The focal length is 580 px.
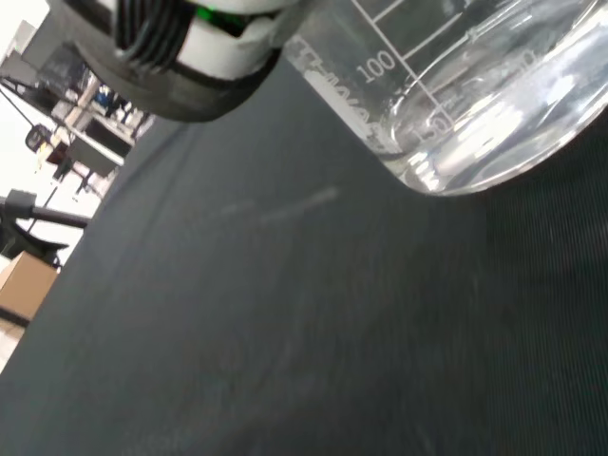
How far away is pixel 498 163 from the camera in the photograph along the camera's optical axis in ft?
0.473

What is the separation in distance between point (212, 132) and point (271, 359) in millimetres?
303

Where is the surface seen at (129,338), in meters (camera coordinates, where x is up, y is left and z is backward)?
(-0.061, 0.098, -0.324)

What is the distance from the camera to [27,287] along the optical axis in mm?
1484

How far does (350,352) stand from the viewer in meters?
0.164

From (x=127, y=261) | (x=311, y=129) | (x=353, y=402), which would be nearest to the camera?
(x=353, y=402)

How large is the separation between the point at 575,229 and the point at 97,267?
451 millimetres

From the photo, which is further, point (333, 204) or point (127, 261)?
point (127, 261)

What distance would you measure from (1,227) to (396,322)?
232.0 cm

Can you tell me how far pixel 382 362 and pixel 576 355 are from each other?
0.172ft

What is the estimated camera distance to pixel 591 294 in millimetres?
115

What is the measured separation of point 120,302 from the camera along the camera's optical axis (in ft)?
1.261

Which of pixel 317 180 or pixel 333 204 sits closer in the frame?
pixel 333 204

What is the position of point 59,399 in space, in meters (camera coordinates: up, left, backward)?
(-0.106, 0.153, -0.362)

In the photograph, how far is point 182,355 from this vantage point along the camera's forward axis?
253 mm

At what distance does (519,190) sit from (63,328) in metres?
0.416

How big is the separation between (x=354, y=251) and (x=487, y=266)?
0.058 m

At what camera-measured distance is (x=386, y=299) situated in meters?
0.165

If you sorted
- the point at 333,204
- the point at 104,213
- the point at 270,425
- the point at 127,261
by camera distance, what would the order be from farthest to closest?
the point at 104,213, the point at 127,261, the point at 333,204, the point at 270,425

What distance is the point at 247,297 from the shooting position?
23.7cm

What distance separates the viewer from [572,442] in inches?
4.02

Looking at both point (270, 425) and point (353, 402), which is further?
point (270, 425)

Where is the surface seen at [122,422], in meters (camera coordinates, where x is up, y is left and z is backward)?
(-0.087, 0.083, -0.263)
